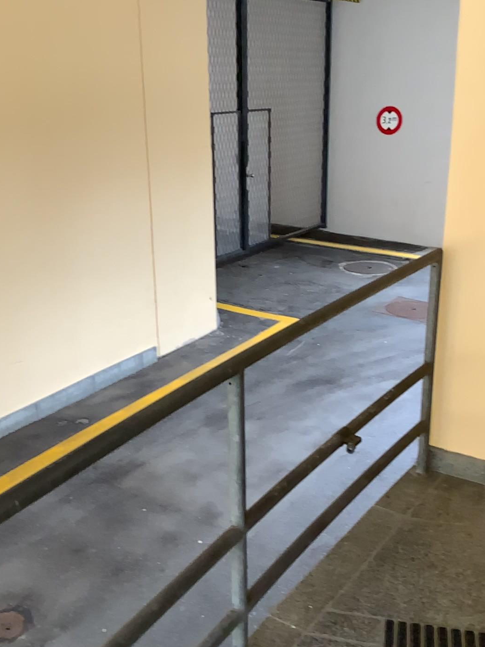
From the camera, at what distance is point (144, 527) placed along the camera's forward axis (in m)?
4.21

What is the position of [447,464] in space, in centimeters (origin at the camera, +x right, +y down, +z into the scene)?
(86, 59, 309)

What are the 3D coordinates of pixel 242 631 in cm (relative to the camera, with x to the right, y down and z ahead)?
(0, 85, 204)

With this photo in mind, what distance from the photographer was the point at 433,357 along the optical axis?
297cm

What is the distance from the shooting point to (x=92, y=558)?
395 centimetres

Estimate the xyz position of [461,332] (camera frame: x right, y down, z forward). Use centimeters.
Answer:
(85, 4, 288)

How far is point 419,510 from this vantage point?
281 centimetres

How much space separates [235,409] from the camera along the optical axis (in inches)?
72.2

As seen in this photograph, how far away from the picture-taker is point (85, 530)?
415 centimetres

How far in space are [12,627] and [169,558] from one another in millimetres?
866

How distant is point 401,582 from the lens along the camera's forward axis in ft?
7.80

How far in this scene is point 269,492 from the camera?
1995 millimetres

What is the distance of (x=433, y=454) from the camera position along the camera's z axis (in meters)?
3.12
